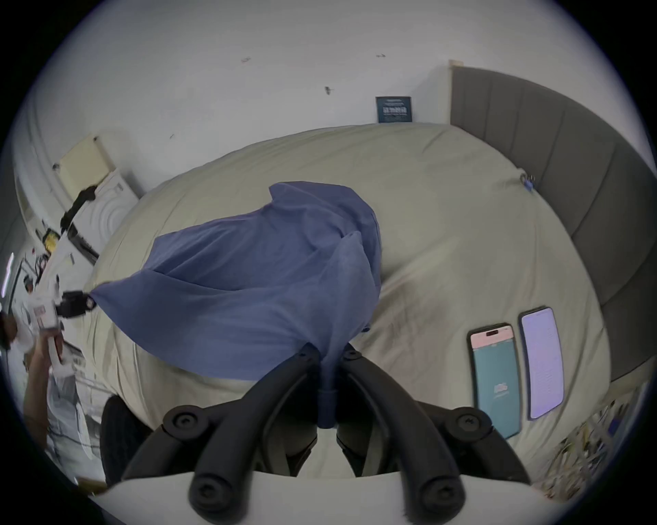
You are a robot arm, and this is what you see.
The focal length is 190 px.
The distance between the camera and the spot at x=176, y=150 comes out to 0.864 m.
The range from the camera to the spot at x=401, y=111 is 0.727 m.
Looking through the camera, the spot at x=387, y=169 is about 0.419 m away.
